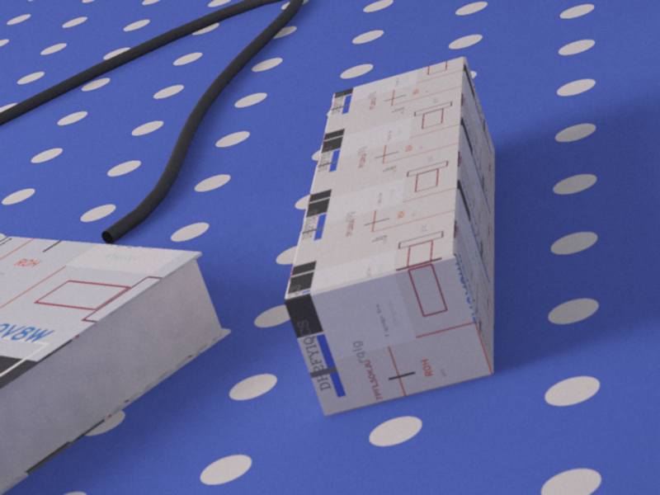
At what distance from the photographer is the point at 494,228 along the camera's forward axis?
2.151 ft

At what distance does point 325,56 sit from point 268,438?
375 mm

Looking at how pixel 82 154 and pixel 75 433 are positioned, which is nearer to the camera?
pixel 75 433

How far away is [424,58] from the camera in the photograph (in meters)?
0.859

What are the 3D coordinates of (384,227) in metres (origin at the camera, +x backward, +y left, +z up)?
(-0.579, -0.016, 0.006)

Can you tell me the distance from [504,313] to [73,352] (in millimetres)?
132

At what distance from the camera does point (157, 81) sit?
967mm

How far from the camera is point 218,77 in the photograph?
35.95 inches

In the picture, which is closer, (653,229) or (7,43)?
(653,229)

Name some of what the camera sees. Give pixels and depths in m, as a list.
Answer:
- box (398, 242): 0.565 m

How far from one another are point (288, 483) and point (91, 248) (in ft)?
0.547

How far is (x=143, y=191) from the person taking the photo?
2.666 ft

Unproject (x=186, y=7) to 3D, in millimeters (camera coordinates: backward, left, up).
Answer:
(-1093, 79, 133)

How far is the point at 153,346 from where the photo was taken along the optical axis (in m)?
0.626

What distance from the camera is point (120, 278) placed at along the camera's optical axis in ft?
2.091

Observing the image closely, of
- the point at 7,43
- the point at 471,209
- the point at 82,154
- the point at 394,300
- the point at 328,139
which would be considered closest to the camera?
the point at 394,300

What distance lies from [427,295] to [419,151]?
0.093 meters

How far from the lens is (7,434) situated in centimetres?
59.0
